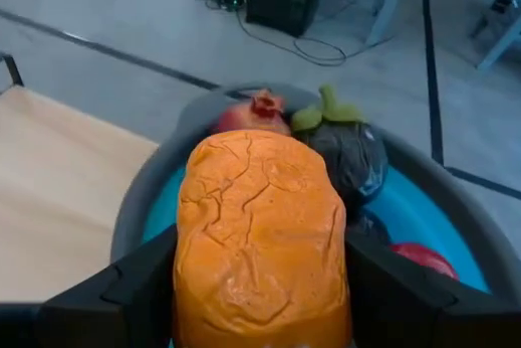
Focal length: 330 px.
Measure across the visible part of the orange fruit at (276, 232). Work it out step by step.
Actual size: about 4.3 cm
Opposite edges: (178, 232), (343, 232)
Apparent size = 343 - 178 = 165 px
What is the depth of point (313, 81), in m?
2.053
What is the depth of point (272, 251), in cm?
7.7
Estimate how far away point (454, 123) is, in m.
1.999
